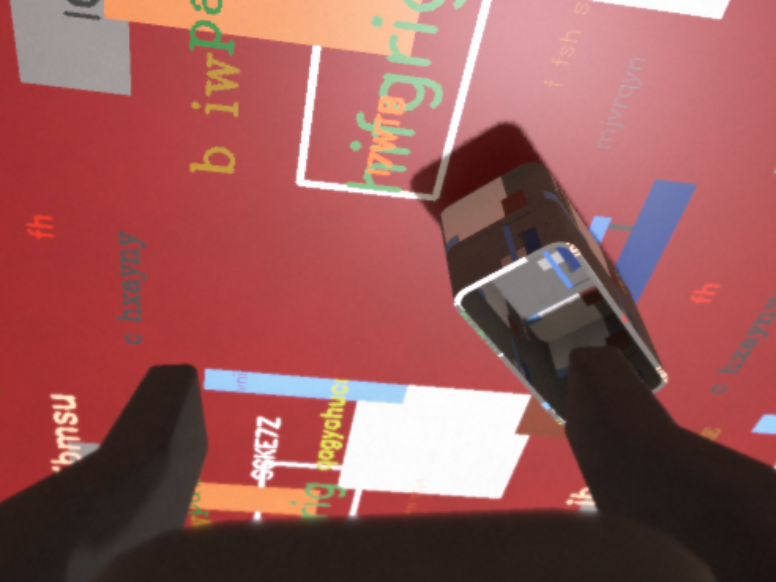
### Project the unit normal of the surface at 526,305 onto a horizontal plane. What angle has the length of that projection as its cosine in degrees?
89°

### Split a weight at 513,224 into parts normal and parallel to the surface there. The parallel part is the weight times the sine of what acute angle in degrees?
90°

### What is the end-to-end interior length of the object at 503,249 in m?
0.073 m

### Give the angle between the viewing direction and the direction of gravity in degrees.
42°

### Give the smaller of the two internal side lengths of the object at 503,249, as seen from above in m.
0.035 m

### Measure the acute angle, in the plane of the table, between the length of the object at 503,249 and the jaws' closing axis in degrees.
57°

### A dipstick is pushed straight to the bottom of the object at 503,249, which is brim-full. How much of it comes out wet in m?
0.038 m

